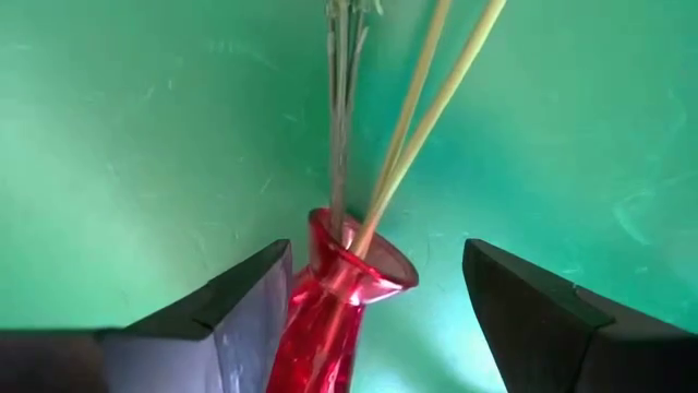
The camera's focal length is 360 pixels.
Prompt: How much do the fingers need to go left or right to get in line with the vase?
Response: left by 0.012 meters

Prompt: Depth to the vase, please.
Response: approx. 0.131 meters

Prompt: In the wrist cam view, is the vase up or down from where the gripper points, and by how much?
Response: down by 0.020 meters

